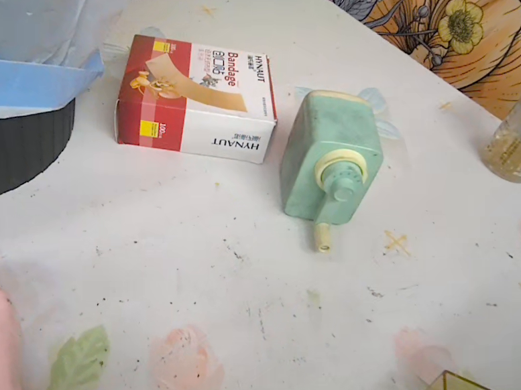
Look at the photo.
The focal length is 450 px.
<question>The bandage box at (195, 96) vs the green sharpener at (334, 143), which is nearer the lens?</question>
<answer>The green sharpener, I think.</answer>
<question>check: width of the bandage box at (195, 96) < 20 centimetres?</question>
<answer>yes</answer>
